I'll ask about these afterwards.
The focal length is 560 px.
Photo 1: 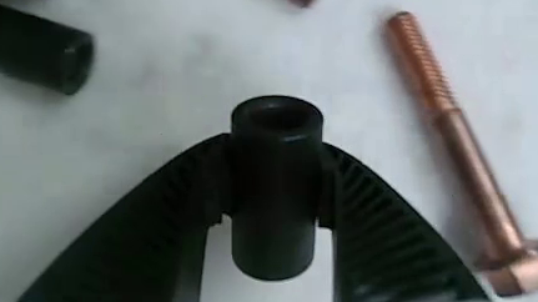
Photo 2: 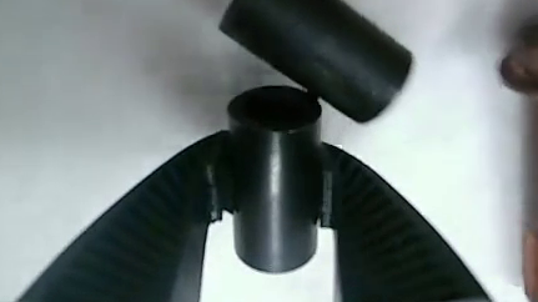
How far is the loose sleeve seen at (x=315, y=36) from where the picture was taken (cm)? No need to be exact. Around 10 centimeters.
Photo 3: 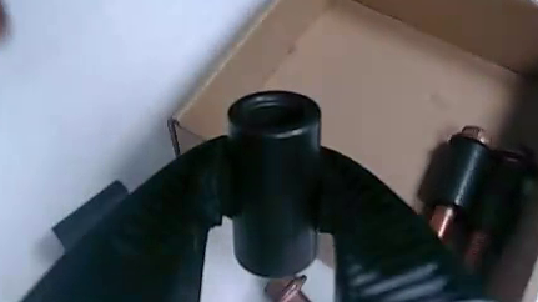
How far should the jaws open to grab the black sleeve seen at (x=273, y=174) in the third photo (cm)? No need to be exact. Around 2 centimeters.
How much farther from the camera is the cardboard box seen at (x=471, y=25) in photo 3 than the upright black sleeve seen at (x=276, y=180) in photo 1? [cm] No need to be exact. 20 centimeters.
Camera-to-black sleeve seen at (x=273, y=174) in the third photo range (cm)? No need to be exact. Around 12 centimeters.
